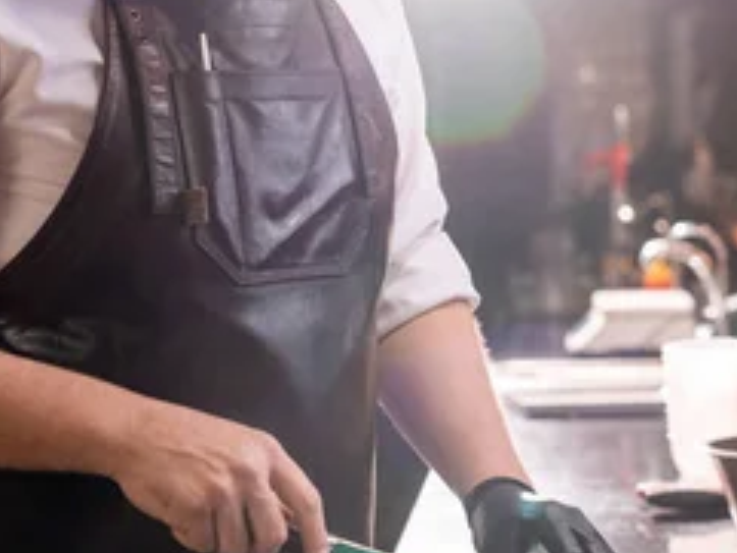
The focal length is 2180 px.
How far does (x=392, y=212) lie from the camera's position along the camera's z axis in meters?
2.43

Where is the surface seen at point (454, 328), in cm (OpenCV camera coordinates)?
(10, 6, 254)

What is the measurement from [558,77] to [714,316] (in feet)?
17.7

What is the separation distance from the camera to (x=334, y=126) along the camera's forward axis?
91.1 inches

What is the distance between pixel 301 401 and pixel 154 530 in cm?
21

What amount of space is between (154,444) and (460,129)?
9.13 meters

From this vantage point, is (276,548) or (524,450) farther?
(524,450)

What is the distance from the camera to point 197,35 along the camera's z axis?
2235 millimetres

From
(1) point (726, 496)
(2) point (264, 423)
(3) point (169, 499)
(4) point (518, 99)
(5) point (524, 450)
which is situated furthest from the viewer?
(4) point (518, 99)

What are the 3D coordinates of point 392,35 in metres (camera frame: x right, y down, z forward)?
(0.03, -0.28, 2.53)

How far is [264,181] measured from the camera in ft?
7.31

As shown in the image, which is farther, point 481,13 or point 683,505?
point 481,13

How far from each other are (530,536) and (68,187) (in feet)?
1.96

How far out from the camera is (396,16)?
2.58 metres

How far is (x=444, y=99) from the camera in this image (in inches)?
432

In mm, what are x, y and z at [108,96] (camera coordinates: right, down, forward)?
(-256, -178, 2165)

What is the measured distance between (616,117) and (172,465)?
927 centimetres

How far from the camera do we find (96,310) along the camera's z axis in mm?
2155

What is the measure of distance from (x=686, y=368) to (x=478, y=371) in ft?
3.28

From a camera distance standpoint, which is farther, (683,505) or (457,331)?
(683,505)

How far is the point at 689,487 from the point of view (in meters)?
3.47

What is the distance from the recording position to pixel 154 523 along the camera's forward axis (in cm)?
213

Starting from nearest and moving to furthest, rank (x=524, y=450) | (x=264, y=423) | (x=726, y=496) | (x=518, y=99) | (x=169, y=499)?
(x=169, y=499)
(x=264, y=423)
(x=726, y=496)
(x=524, y=450)
(x=518, y=99)
